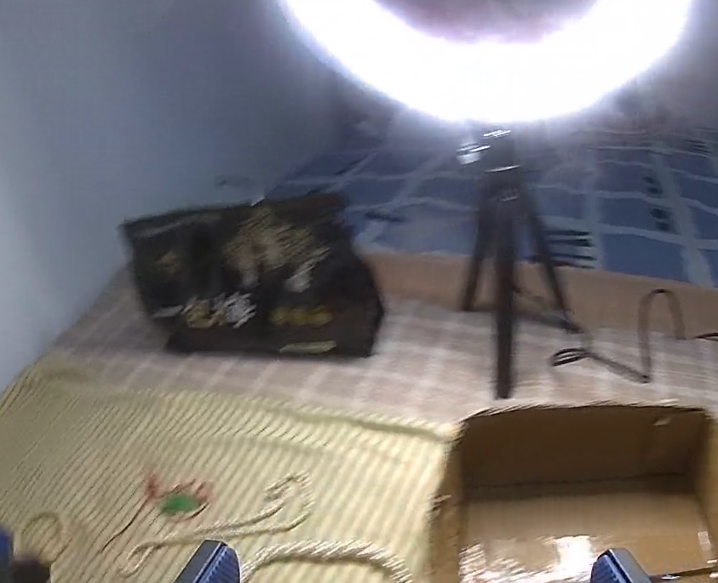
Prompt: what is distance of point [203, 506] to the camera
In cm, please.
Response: 34.1cm or so.

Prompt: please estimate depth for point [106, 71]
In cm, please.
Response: Approximately 63.6cm.

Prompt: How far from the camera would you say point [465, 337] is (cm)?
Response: I'd say 46.8cm.

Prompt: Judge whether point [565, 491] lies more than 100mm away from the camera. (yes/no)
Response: Yes.

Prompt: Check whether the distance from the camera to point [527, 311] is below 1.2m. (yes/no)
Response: Yes.

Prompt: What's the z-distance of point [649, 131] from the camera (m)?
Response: Point [649, 131] sits about 0.957m away.

